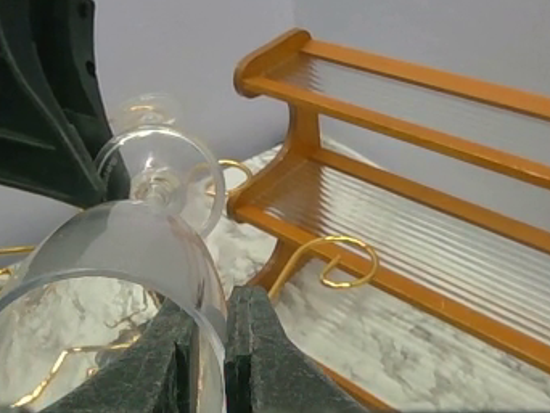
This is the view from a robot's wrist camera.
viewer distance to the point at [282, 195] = 71.4 cm
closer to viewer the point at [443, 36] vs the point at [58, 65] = the point at [58, 65]
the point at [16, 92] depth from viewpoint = 30.3 cm
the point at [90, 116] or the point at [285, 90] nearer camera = the point at [90, 116]
